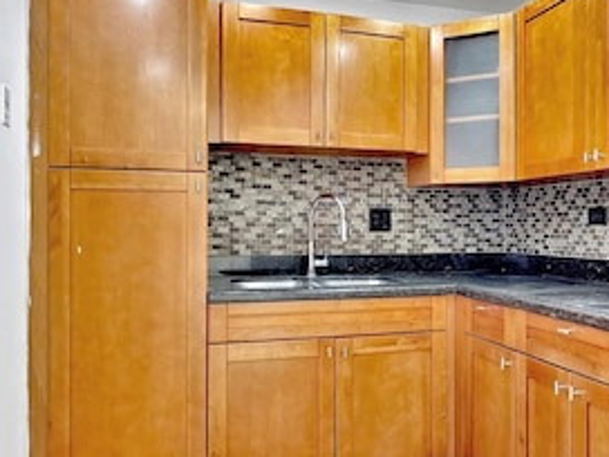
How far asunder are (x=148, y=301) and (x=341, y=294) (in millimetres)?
758

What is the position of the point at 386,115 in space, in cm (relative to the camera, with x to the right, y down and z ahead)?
(41, -55, 280)

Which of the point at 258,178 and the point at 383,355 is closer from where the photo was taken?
the point at 383,355

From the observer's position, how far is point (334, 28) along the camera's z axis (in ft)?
8.96

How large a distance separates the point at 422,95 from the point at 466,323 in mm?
1140

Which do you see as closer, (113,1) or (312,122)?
(113,1)

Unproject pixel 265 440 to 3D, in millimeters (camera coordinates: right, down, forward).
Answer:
(-142, 855, 2386)

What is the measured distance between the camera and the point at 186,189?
2.32 meters

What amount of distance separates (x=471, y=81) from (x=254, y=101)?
1.05 meters

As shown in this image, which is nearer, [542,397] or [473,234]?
[542,397]

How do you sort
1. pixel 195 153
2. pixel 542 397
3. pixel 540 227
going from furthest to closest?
pixel 540 227
pixel 195 153
pixel 542 397

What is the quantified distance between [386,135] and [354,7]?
88cm

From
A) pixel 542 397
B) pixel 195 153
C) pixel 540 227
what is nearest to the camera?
pixel 542 397

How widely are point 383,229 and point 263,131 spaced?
900mm

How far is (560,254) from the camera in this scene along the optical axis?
110 inches

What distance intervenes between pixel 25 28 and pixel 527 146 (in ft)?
6.69

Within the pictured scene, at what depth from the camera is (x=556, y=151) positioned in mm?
2283

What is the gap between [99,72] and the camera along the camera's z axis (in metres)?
2.27

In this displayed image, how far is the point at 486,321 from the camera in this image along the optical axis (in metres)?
2.32

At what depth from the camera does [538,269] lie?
9.70 ft

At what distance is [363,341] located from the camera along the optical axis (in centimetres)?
246

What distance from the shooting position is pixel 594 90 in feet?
6.74

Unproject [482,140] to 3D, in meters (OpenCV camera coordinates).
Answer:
(0.87, -0.42, 2.73)
